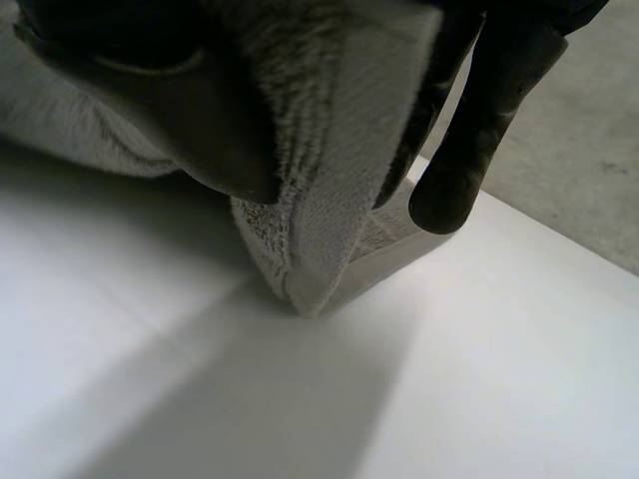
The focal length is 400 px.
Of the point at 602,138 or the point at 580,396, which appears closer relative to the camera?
the point at 580,396

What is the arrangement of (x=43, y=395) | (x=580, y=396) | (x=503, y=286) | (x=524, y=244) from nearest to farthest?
(x=43, y=395) → (x=580, y=396) → (x=503, y=286) → (x=524, y=244)

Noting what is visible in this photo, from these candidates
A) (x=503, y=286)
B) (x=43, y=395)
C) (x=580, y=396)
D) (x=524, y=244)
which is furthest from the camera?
(x=524, y=244)

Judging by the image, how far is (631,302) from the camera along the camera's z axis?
16.58 inches

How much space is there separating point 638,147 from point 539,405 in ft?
1.44

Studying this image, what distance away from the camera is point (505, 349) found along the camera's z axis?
0.849ft

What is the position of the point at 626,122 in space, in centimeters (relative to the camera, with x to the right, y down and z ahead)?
(39.2, -14.4, 49.2)

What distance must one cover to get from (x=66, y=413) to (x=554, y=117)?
0.61 meters

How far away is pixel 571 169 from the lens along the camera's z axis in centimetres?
53.3

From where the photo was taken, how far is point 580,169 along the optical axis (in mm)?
529

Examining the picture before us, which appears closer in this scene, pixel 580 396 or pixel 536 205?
pixel 580 396

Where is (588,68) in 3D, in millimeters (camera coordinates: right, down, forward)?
(345, -213, 493)

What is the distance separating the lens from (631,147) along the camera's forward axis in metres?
0.50

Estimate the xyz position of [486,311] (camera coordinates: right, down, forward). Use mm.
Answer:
(126, 56, 289)

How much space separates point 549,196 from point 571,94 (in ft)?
0.45

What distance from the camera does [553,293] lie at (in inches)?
14.07

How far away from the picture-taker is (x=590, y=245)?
55.1 centimetres

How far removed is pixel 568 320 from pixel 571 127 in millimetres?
322

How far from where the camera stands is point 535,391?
235 millimetres

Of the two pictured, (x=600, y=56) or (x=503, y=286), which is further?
(x=600, y=56)

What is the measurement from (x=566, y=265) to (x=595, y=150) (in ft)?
0.60

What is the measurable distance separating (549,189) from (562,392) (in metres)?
0.39

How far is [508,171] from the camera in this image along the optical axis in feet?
1.87
